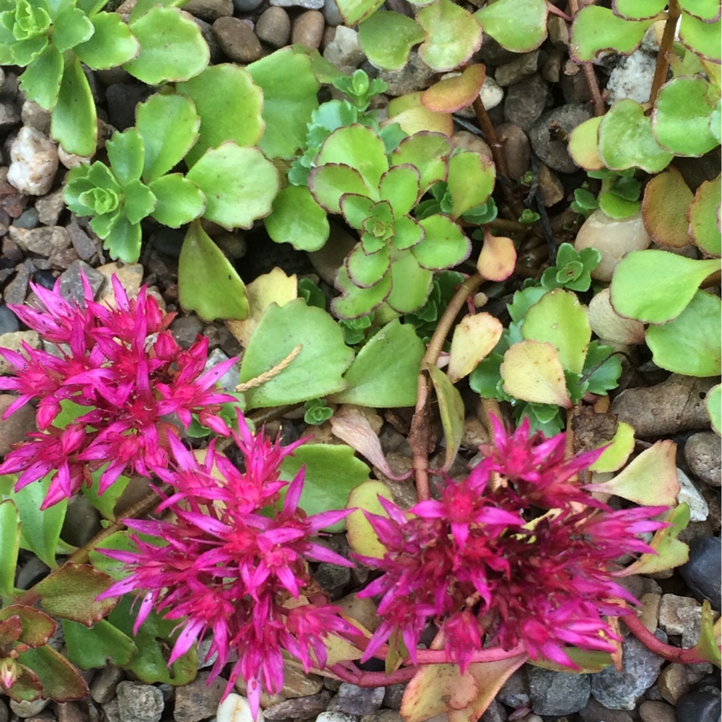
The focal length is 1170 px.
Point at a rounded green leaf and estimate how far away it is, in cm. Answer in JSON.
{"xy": [305, 366], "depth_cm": 20.2}
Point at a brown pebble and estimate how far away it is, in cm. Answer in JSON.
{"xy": [236, 39], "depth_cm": 21.7}
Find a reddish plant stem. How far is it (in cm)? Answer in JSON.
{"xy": [424, 386], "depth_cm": 20.1}
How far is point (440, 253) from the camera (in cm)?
19.3
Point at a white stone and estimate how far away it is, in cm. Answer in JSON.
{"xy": [33, 162], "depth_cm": 21.6}
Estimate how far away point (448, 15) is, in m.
0.20
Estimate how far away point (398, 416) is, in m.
0.21
